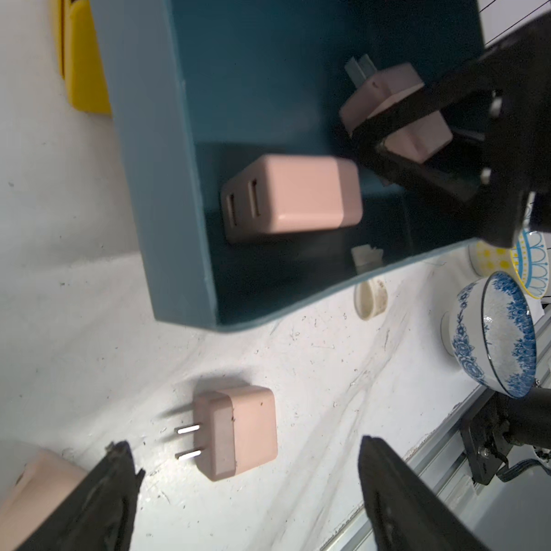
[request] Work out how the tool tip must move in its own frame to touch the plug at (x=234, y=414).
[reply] left by 2 millimeters, then down by 59 millimeters, then forward by 63 millimeters
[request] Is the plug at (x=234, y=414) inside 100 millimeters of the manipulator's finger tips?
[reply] yes
